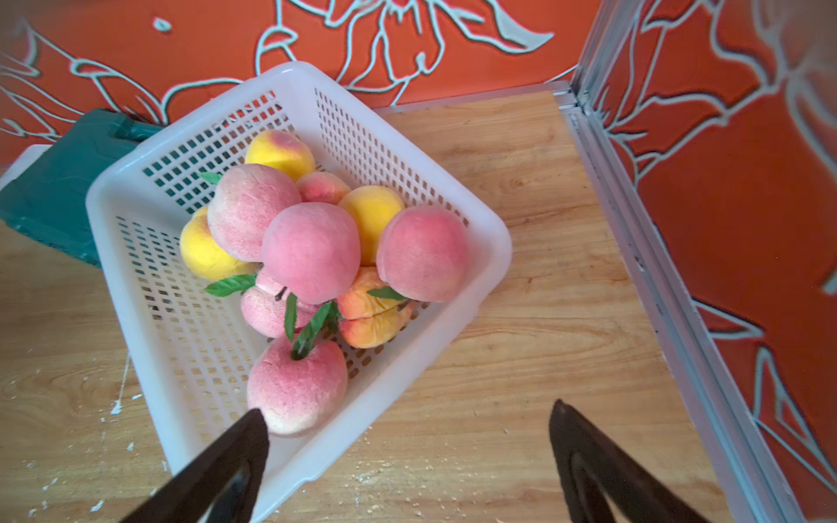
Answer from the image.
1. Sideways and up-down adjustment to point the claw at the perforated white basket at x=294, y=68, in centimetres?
left by 14.0 centimeters; up by 11.9 centimeters
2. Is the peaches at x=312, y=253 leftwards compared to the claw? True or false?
true
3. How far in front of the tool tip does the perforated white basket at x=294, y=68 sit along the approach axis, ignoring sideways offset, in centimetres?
about 33.9 centimeters
